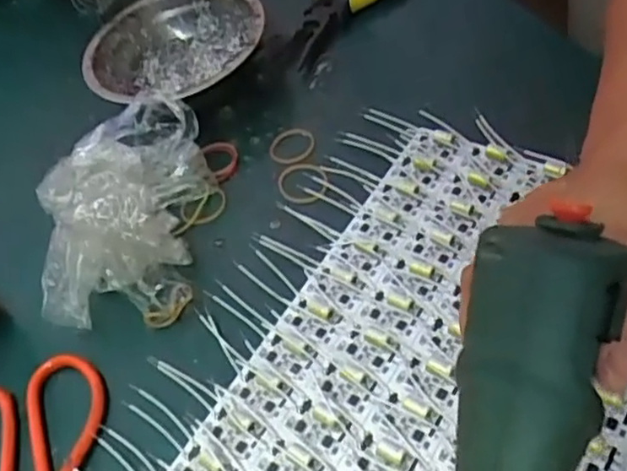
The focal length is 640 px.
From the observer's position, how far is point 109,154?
1.283 ft

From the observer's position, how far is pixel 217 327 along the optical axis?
13.33 inches

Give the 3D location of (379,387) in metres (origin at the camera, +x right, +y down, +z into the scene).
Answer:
(0.031, 0.072, 0.304)

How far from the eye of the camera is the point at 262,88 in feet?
1.447

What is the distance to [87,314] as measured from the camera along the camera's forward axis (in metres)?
0.362

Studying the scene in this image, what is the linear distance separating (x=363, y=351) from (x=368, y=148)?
131 mm

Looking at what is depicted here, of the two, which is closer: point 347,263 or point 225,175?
point 347,263

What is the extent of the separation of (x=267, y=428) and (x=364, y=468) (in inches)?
1.97

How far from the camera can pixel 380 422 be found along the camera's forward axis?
294mm

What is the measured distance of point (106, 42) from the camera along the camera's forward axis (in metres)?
0.452

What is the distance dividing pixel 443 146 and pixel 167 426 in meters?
0.215

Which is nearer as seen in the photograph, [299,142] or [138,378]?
[138,378]

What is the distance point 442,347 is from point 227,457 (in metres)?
0.114

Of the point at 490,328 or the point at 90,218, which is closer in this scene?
the point at 490,328

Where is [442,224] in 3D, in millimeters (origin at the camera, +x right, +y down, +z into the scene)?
(71, -6, 348)

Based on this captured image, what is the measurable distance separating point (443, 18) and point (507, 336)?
0.383 meters

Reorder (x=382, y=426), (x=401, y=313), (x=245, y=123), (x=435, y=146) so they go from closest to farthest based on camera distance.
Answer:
(x=382, y=426), (x=401, y=313), (x=435, y=146), (x=245, y=123)

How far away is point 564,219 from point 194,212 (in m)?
0.262

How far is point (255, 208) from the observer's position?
39.0 centimetres

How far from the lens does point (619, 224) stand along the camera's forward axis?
210mm

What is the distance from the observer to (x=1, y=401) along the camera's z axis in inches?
13.50

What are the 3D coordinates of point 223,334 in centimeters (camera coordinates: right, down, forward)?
(-4.7, 5.2, 33.7)

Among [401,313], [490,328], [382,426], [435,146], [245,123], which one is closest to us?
[490,328]
